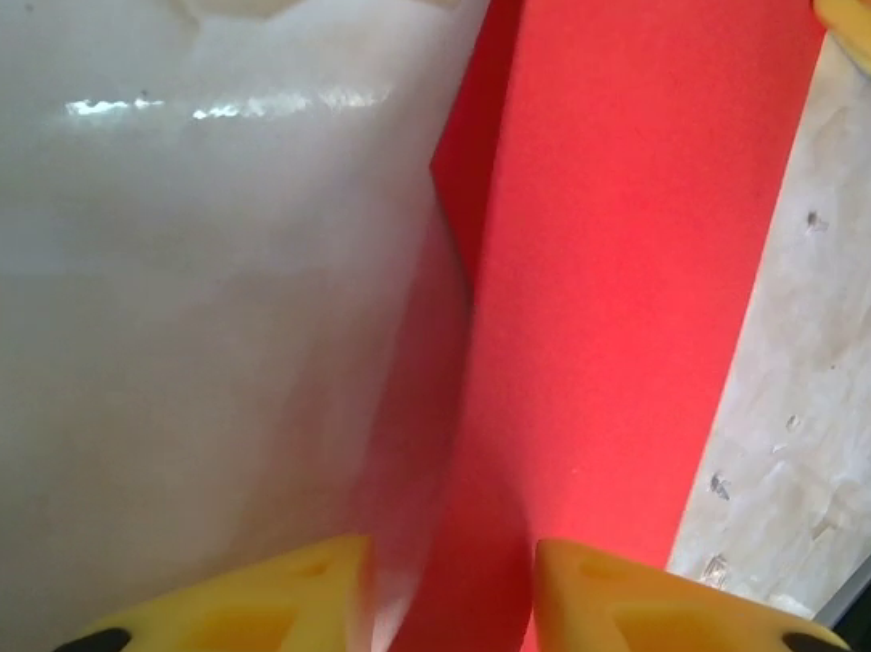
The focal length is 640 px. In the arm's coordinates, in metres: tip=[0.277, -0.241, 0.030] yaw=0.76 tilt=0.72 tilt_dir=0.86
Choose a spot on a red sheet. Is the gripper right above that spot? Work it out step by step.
Red sheet: at (656, 74)
Where the gripper would land: (389, 512)
Error right in the image ≈ 0.056 m
Error up in the image ≈ 0.069 m
Image right, in the arm's axes = (cos(yaw), sin(yaw)) = (cos(0.76), sin(0.76)) = (0.725, 0.689)
Image up, in the arm's axes = (-sin(yaw), cos(yaw)) = (-0.689, 0.725)
Move = error right × image right + error up × image up = 0.056 × (0.725, 0.689) + 0.069 × (-0.689, 0.725) = (-0.007, 0.089) m
Goal = tip + move = (0.277, -0.241) + (-0.007, 0.089) = (0.270, -0.152) m
Distance to move = √((-0.007)² + 0.089²) = 0.089 m
Lined up (within 0.02 m)? 0.089 ≥ 0.02, so no
